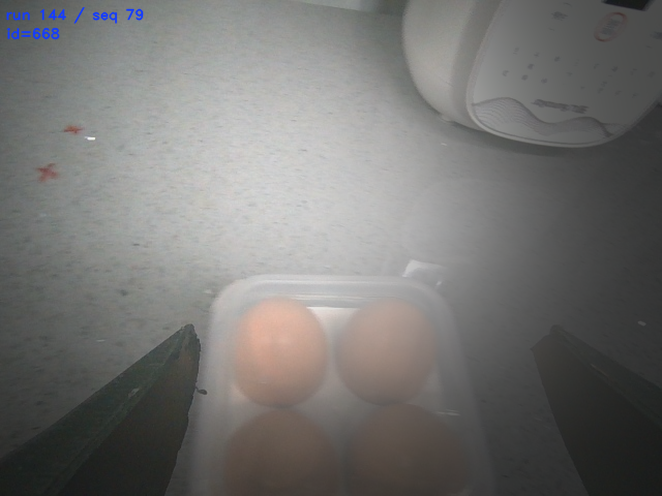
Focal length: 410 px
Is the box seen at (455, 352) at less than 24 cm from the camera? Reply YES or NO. YES.
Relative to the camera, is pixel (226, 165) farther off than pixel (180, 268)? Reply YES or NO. YES.
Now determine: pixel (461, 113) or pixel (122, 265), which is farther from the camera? Pixel (461, 113).
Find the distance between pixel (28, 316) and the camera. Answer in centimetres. 19.8 cm.
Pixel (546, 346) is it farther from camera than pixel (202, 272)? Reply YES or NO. NO.
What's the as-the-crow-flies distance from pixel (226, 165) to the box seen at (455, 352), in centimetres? 20.0 cm.
